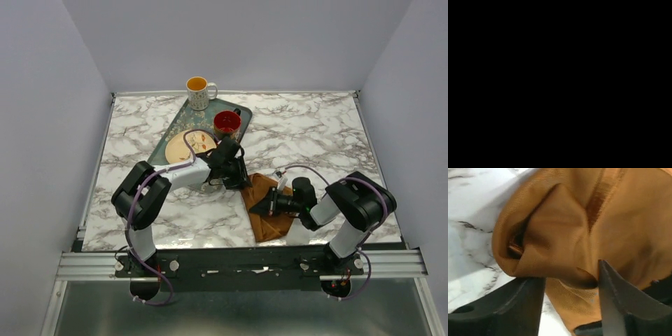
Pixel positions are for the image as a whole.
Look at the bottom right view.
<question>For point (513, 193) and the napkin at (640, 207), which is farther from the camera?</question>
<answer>The napkin at (640, 207) is further away.</answer>
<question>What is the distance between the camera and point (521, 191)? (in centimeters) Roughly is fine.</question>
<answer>It's about 12 cm away.</answer>
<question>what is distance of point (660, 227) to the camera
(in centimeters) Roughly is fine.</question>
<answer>Approximately 21 cm.</answer>
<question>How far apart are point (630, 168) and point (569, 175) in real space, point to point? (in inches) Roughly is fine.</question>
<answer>I'd say 2 in.</answer>
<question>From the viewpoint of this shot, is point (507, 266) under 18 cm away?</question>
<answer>yes</answer>
